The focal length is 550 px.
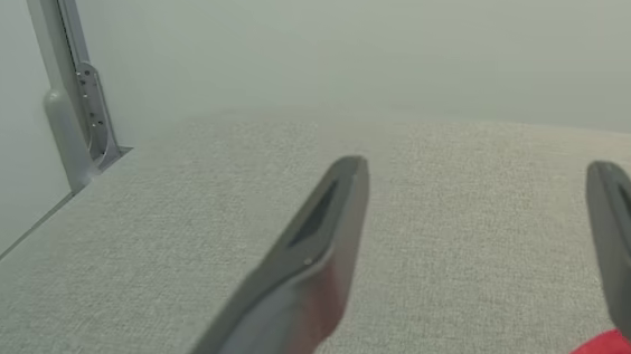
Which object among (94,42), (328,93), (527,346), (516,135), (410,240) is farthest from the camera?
(94,42)

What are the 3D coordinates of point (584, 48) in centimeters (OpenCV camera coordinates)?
(40.8, -19.9, 76.6)

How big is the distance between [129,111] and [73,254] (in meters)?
0.71

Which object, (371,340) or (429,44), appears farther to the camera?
(429,44)

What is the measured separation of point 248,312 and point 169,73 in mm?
982

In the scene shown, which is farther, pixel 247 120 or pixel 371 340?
pixel 247 120

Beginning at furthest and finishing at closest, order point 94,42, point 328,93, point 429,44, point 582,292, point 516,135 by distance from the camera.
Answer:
1. point 94,42
2. point 328,93
3. point 429,44
4. point 516,135
5. point 582,292

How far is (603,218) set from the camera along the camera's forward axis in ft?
0.28

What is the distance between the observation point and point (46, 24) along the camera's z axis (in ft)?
3.20

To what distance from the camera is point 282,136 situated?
1.686 ft

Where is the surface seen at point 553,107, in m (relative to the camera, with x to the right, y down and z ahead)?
(0.383, -0.113, 0.832)

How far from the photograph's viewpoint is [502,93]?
33.25 inches

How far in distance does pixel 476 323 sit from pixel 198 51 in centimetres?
78.3

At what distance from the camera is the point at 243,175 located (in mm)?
460

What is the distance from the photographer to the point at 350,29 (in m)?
0.87

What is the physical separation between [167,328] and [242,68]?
2.260 feet

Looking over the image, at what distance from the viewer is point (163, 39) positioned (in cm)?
97.9

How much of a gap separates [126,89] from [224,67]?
193mm

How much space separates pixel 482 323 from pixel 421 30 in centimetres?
62.4

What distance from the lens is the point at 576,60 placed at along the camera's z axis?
779 millimetres

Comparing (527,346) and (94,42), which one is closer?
(527,346)

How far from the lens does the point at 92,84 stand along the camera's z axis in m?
1.05

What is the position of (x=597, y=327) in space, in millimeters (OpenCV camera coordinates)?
(156, 87, 284)
